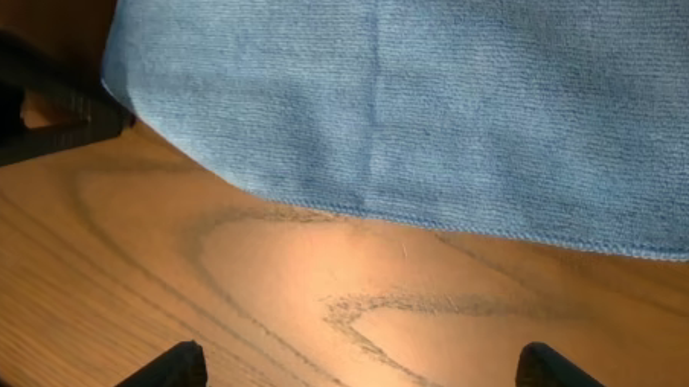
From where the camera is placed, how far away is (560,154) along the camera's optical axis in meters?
0.192

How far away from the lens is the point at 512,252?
0.204 metres

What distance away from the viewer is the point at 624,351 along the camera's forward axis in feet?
0.625

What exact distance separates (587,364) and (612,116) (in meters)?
0.100

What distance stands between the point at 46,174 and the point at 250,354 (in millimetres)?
173

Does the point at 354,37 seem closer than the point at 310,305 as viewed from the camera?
Yes

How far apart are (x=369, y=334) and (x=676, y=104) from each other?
0.158 meters

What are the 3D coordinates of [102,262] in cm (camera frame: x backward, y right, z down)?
(-29.8, -14.4, 4.2)

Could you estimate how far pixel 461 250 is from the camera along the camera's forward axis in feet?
0.698

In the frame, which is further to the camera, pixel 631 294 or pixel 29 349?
pixel 29 349

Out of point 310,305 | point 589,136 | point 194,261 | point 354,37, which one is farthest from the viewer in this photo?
point 194,261

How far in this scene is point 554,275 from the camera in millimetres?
198

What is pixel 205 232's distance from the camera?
26.5 cm

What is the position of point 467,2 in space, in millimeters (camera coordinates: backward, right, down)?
(-200, 50, -78)

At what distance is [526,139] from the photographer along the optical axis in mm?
196

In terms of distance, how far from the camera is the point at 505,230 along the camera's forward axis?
0.203 metres

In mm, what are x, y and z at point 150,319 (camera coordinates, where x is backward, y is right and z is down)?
(-288, -113, 73)

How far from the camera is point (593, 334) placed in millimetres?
195

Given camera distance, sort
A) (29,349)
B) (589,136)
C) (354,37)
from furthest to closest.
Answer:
1. (29,349)
2. (354,37)
3. (589,136)

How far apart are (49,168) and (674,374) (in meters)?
0.342

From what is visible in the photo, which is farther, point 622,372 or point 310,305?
point 310,305

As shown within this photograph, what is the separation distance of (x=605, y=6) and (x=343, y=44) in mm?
106

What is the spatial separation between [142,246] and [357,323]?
5.30 inches
